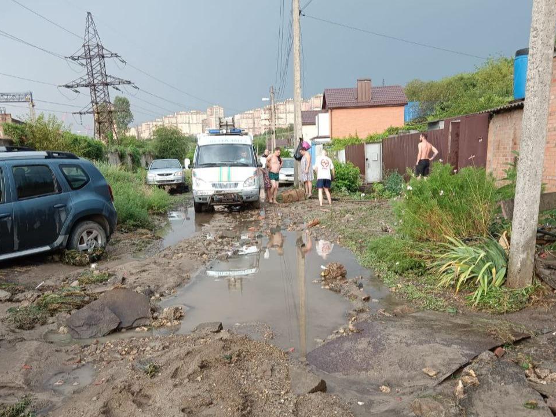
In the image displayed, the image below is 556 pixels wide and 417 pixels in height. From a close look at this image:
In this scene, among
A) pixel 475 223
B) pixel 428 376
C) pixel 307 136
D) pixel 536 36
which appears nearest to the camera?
pixel 428 376

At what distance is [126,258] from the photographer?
759 centimetres

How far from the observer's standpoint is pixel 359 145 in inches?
846

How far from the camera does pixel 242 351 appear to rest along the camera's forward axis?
3.69 meters

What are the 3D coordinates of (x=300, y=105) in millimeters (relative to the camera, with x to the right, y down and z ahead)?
(942, -4422, 17942)

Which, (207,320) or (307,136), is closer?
(207,320)

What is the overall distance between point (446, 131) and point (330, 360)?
12.0 metres

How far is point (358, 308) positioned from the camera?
5.01 m

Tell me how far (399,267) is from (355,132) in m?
34.7

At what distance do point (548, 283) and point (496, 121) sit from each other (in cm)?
813

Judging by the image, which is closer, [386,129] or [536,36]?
[536,36]

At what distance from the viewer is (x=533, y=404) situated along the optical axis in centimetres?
284

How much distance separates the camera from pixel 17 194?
6244 millimetres

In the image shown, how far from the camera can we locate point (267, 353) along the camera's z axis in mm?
3745

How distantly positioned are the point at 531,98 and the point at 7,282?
709 cm

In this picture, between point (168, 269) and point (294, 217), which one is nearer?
point (168, 269)

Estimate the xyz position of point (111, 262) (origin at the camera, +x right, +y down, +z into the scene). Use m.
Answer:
(-2.91, 0.95, 7.23)

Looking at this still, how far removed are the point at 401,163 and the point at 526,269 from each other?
13.1m

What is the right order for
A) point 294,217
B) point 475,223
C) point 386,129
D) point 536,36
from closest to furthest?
point 536,36 < point 475,223 < point 294,217 < point 386,129

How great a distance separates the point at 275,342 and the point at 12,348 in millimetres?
2552

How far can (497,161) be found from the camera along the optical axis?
11779 millimetres

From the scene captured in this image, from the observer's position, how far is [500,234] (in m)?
5.74

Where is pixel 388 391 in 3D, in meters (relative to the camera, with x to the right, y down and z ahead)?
(0.84, 1.40, 3.22)
